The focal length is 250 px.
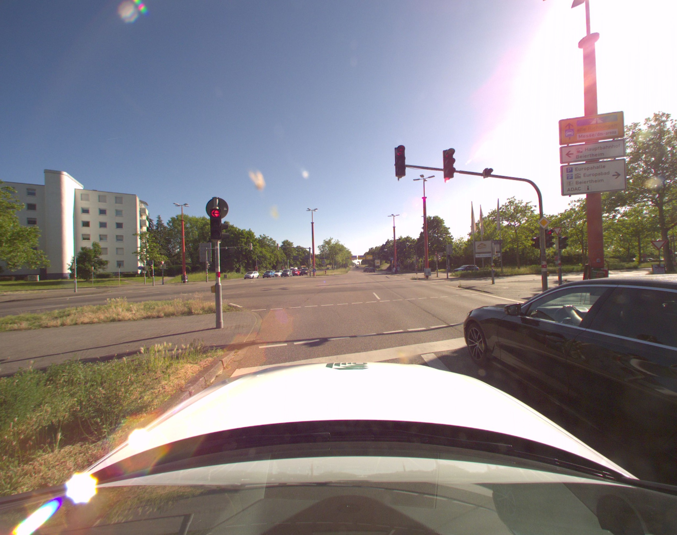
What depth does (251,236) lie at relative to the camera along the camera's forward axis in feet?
217

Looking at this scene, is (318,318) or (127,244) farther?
(127,244)

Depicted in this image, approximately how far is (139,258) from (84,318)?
5105cm

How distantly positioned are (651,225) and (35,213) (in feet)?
302

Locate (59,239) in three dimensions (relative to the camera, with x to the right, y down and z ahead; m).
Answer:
(-53.51, -5.01, 47.84)

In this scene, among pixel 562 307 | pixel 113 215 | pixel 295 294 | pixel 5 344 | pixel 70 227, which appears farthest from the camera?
pixel 113 215

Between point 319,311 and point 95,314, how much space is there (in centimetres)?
757

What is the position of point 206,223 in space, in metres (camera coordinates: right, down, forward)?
(-41.81, -12.94, 77.72)

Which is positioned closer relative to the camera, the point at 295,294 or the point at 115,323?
the point at 115,323

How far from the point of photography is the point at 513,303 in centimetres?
307

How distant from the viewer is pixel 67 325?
7.98m

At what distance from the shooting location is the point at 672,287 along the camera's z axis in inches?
68.3

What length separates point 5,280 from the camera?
43780 millimetres

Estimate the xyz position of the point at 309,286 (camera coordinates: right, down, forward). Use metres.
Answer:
(-2.84, 1.70, 21.35)

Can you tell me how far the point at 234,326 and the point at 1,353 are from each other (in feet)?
14.4

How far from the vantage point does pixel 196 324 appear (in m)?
7.32

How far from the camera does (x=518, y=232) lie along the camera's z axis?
36955 mm

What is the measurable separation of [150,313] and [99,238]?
210ft

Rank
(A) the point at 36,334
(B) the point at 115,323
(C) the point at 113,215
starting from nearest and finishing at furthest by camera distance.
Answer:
(A) the point at 36,334 < (B) the point at 115,323 < (C) the point at 113,215

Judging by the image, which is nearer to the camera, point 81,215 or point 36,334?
point 36,334

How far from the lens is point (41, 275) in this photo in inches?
1880

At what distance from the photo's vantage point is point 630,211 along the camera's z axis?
91.5ft

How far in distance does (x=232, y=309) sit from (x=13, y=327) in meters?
6.21
